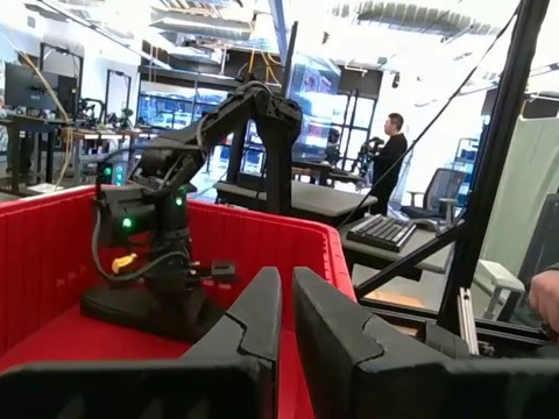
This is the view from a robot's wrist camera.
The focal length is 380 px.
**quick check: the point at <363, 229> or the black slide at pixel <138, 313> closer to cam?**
Looks like the black slide at pixel <138, 313>.

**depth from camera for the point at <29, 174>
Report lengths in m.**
The camera is 4.477 meters from the point at <29, 174>.

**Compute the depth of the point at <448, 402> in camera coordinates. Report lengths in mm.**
Its depth is about 39 millimeters.

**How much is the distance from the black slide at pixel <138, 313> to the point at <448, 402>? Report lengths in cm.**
About 58.4 centimeters, straight-line.

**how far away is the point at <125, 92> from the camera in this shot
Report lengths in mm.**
5824 millimeters from the camera.

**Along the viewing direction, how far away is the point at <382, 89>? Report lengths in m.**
Roughly 5.837 meters from the viewpoint.

